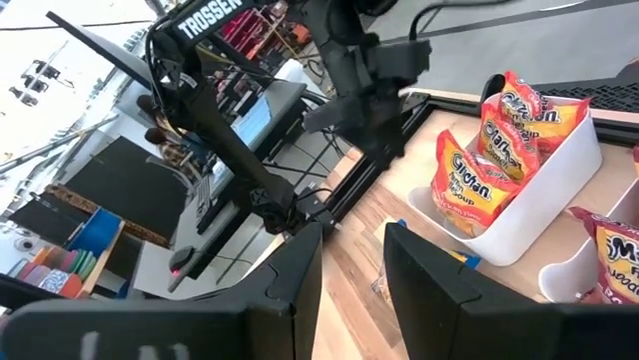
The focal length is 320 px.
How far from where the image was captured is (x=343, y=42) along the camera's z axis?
13.57 inches

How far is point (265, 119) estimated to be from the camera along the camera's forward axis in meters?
1.078

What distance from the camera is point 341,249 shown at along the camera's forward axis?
0.612 m

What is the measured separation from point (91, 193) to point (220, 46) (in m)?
2.747

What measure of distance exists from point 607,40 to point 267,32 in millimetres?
2616

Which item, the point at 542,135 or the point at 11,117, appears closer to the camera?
the point at 542,135

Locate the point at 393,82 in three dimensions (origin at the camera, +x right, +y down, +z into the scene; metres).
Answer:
(0.080, -0.112, 0.367)

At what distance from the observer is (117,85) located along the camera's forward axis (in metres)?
3.645

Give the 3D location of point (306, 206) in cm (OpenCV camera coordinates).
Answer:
(-3.8, 5.4, 70.7)

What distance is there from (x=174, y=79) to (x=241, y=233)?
28.99 inches

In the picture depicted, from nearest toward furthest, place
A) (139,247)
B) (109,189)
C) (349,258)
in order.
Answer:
1. (349,258)
2. (139,247)
3. (109,189)

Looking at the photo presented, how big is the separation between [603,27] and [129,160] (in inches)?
156.69

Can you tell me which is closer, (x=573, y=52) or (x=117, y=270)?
(x=573, y=52)

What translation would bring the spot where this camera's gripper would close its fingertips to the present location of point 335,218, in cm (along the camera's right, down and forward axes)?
(1.5, 5.7, 55.3)

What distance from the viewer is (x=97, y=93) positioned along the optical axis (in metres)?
3.570

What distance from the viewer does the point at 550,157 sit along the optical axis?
0.317m

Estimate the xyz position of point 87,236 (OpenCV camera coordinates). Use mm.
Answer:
(-1640, 381, 2229)

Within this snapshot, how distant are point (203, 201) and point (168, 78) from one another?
0.805m

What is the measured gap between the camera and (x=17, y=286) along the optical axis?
493 mm

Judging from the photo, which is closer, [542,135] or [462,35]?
[542,135]

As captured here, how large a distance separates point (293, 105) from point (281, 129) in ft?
0.291

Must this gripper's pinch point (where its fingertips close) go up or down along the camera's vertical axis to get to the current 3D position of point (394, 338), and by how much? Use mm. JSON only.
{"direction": "down", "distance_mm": 187}

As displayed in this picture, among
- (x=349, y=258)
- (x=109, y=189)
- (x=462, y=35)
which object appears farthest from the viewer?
(x=109, y=189)

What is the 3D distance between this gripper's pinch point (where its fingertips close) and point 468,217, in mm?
304

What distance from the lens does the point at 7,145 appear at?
10.871 feet

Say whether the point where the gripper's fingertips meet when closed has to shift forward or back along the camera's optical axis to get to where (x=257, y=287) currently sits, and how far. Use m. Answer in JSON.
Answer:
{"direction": "back", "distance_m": 0.046}

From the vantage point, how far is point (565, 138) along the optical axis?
13.11 inches
